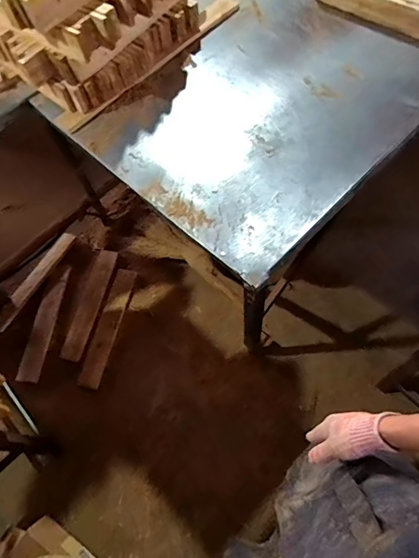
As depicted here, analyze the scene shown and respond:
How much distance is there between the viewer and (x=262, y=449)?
1381 millimetres

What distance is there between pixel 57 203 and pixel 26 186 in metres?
0.168

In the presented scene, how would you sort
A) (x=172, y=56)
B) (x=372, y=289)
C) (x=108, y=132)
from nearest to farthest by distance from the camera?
(x=108, y=132) < (x=172, y=56) < (x=372, y=289)

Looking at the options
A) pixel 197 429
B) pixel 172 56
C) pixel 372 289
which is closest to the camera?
pixel 172 56

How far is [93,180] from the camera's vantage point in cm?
175.2

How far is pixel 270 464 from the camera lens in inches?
53.69

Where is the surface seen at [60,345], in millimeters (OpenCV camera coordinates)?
(-559, 249, 1541)

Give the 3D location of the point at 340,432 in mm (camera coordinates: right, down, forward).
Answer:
(198, 232, 623)

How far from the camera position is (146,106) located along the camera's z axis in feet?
3.895

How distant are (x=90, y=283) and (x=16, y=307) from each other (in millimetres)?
296

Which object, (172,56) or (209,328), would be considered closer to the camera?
(172,56)

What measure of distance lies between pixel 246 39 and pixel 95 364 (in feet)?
4.011

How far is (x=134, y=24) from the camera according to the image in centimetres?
109.0

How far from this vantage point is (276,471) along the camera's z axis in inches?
53.47

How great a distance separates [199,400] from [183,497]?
30.6 centimetres

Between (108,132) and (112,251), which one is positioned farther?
(112,251)

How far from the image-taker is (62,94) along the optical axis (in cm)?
112.4

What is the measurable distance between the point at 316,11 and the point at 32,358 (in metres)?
1.572

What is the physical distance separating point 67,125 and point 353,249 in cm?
113.7

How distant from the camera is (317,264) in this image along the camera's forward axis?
1652mm

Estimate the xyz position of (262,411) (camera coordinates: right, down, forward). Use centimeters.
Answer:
(18.0, 45.3, 140.9)

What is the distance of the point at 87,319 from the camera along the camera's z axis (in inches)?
62.72
